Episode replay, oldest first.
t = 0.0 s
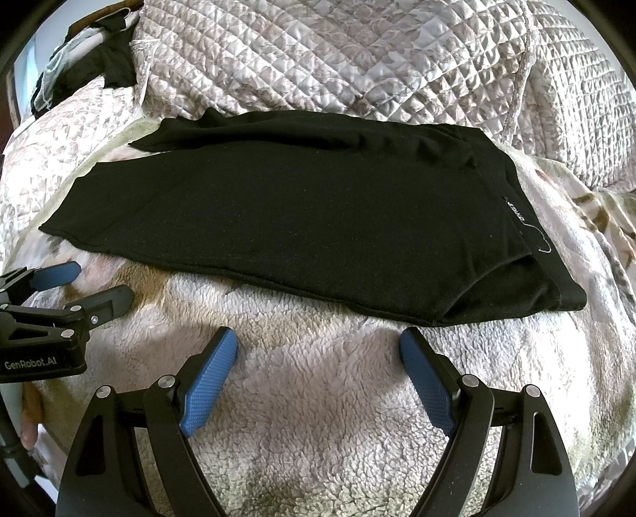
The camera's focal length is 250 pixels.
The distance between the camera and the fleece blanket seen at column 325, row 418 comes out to 8.6 centimetres.
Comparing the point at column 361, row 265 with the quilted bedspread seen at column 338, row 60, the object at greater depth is the quilted bedspread seen at column 338, row 60.
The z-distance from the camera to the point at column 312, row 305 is 12.4 centimetres.
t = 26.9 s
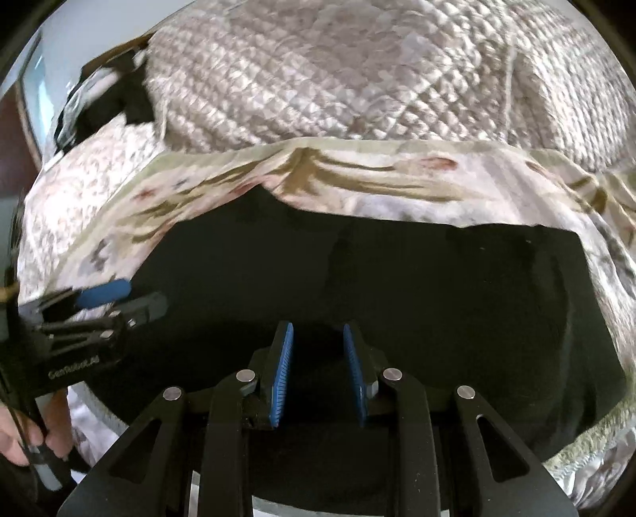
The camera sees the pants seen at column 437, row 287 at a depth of 14.2 centimetres.
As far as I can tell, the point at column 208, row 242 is 20.4 centimetres from the camera.
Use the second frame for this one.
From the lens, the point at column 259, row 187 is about 22.8 centimetres away.
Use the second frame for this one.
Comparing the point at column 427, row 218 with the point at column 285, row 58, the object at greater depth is the point at column 285, row 58.
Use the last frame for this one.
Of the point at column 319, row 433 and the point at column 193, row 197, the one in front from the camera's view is the point at column 319, row 433.
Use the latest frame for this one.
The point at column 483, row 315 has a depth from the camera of 11.8 centimetres.
